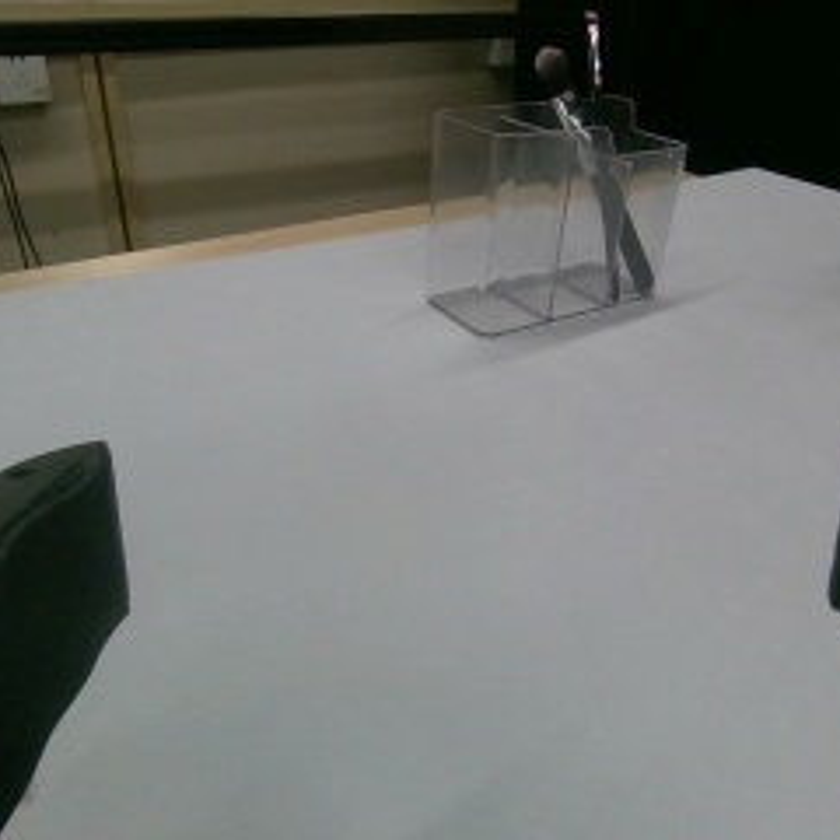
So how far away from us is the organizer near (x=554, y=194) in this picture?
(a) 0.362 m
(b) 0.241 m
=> (a) 0.362 m
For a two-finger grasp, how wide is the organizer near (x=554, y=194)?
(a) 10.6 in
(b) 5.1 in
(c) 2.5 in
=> (b) 5.1 in
